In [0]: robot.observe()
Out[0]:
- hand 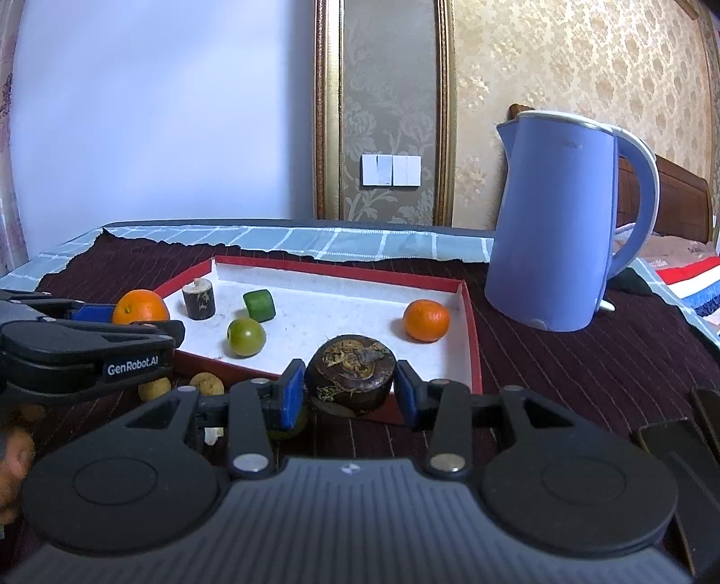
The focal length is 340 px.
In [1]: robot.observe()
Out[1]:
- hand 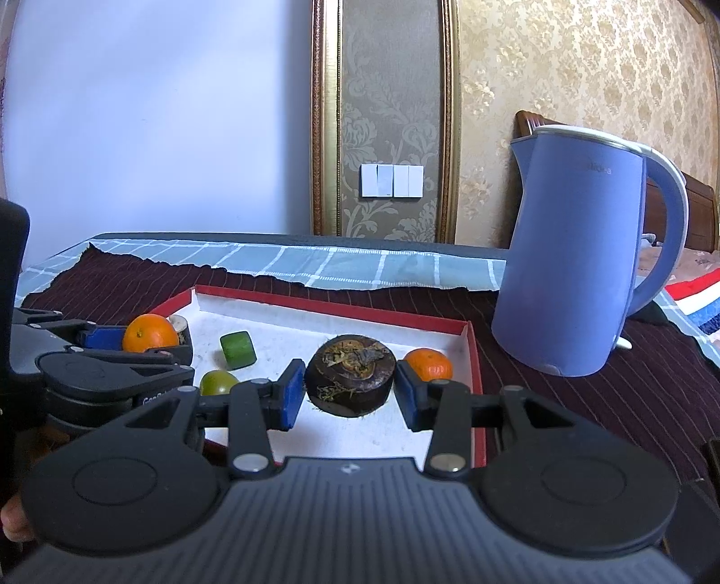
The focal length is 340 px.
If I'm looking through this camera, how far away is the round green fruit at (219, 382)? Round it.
0.23m
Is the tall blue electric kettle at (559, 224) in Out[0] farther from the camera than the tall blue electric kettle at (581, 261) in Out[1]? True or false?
true
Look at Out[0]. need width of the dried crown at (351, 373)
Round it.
0.03m
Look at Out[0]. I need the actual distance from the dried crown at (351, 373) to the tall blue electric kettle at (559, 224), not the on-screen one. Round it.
0.28m
